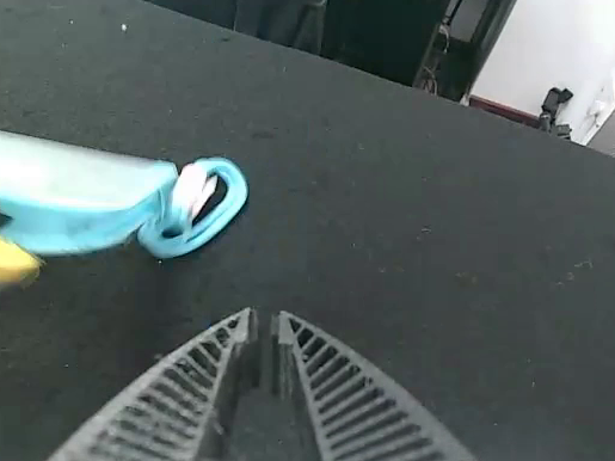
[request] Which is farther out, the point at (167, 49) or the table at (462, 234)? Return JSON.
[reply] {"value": "point at (167, 49)"}
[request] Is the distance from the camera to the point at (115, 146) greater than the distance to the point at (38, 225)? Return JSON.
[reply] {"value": true}
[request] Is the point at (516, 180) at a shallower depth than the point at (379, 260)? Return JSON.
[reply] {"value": false}
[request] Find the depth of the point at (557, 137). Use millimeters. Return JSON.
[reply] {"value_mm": 452}
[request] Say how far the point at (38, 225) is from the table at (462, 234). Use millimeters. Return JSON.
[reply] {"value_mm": 250}
